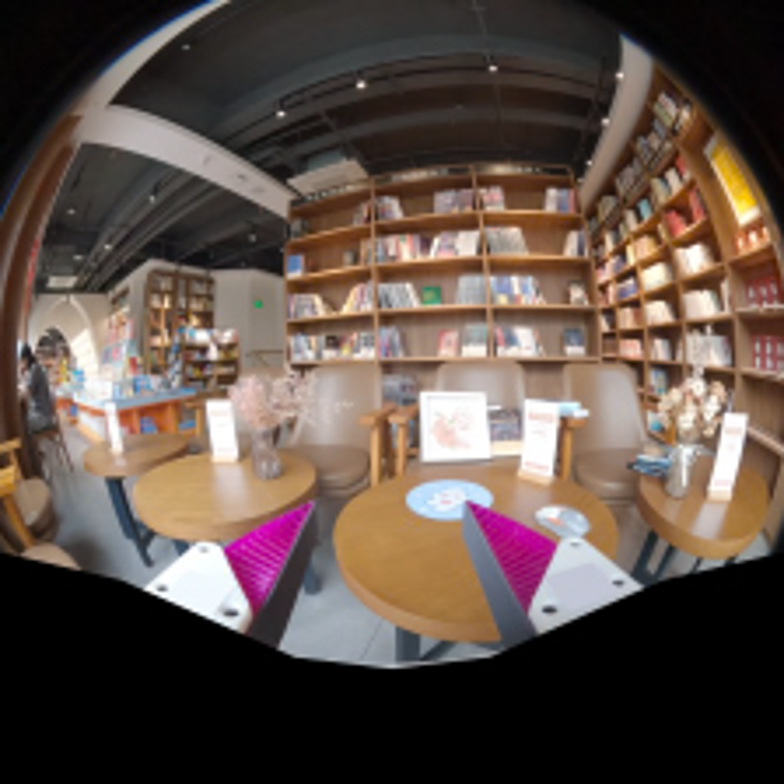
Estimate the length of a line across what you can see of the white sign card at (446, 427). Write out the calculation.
True size ≈ 28.5 cm
Endpoints: (421, 427), (488, 427)
Apparent size = 488 - 421 = 67 px
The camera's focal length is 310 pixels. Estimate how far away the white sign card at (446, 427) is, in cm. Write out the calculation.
Distance = focal length · true size / apparent size = 310 · 28.5 / 67 = 131.9 cm
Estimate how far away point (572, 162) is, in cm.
214.5
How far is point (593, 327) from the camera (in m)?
1.950
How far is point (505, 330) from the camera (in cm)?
209.9
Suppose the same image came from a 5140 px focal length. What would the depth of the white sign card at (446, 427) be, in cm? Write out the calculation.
Distance = focal length · true size / apparent size = 5140 · 28.5 / 67 = 2186.4 cm
